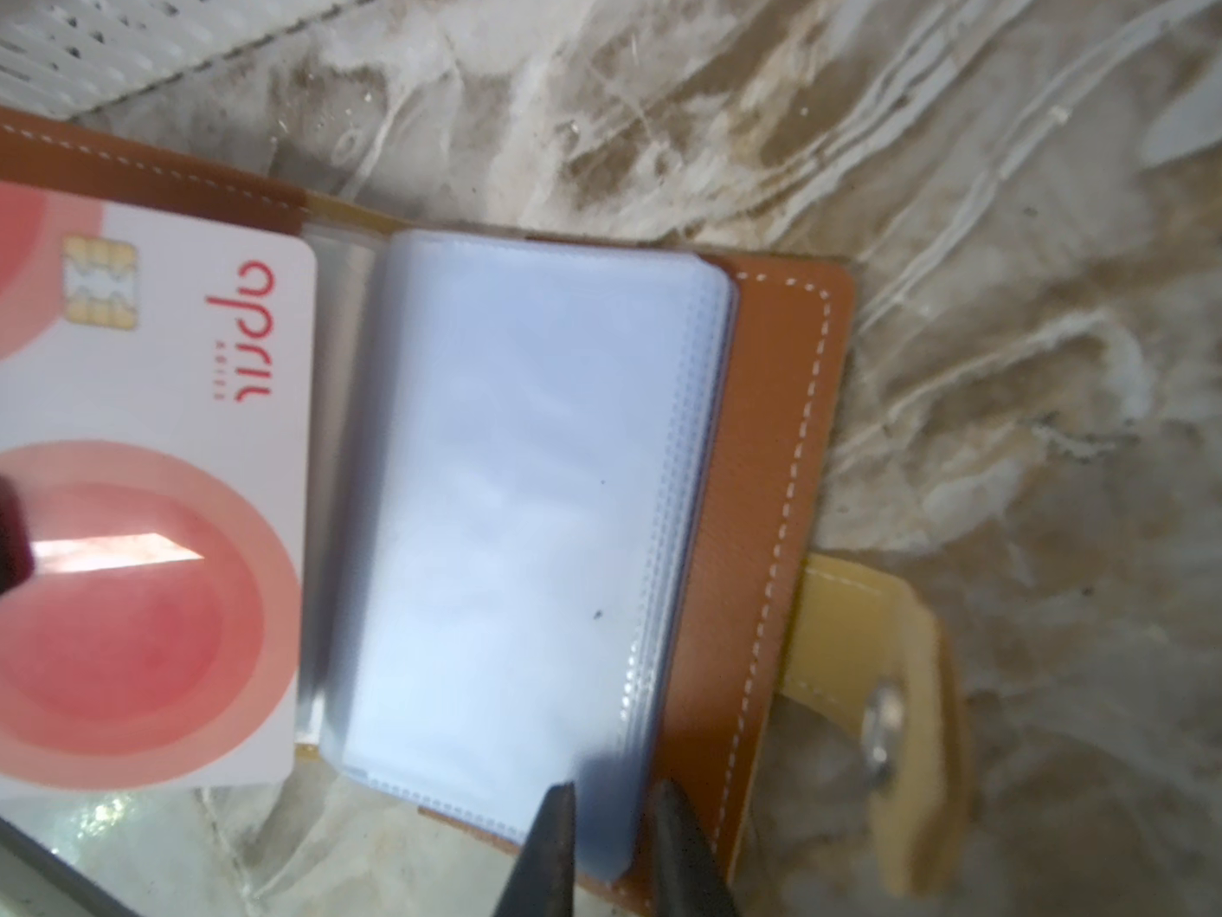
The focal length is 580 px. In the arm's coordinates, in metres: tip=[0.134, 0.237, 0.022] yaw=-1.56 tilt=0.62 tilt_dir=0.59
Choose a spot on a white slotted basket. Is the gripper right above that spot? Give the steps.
White slotted basket: pixel (47, 41)
Spot straight below the gripper: (607, 815)
Gap right in the picture: about -0.113 m
Gap up in the picture: about 0.137 m
Picture right, in the arm's axes = (cos(yaw), sin(yaw)) = (cos(-1.56), sin(-1.56)) = (0.011, -1.000)
Picture up, in the arm's axes = (-sin(yaw), cos(yaw)) = (1.000, 0.011)
Move = gap right * picture right + gap up * picture up = -0.113 * (0.011, -1.000) + 0.137 * (1.000, 0.011) = (0.136, 0.115) m
Goal = tip + move = (0.134, 0.237) + (0.136, 0.115) = (0.270, 0.352) m
Length of the move = sqrt(0.136^2 + 0.115^2) = 0.178 m
Lined up (within 0.02 m)? 0.178 >= 0.02, so no
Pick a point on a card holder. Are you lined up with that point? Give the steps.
Card holder: pixel (543, 366)
Spot straight below the gripper: (607, 815)
Gap right in the picture: about -0.009 m
Gap up in the picture: about 0.069 m
Picture right, in the arm's axes = (cos(yaw), sin(yaw)) = (cos(-1.56), sin(-1.56)) = (0.011, -1.000)
Picture up, in the arm's axes = (-sin(yaw), cos(yaw)) = (1.000, 0.011)
Move = gap right * picture right + gap up * picture up = -0.009 * (0.011, -1.000) + 0.069 * (1.000, 0.011) = (0.069, 0.010) m
Goal = tip + move = (0.134, 0.237) + (0.069, 0.010) = (0.203, 0.247) m
Length of the move = sqrt(0.069^2 + 0.010^2) = 0.070 m
Lined up (within 0.02 m)? 0.070 >= 0.02, so no
